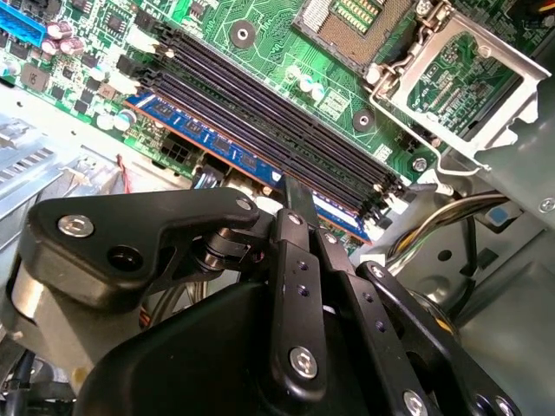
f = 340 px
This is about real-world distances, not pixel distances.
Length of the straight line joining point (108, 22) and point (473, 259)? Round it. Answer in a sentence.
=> A straight line from point (108, 22) to point (473, 259) would be 26 cm long.
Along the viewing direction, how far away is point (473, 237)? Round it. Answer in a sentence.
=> From the viewpoint of this photo, point (473, 237) is 23 cm away.
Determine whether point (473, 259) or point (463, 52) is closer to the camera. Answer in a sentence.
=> Of point (473, 259) and point (463, 52), the lower depth value goes to point (463, 52).
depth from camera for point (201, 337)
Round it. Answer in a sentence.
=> Seen from the camera, point (201, 337) lies at a depth of 7 cm.
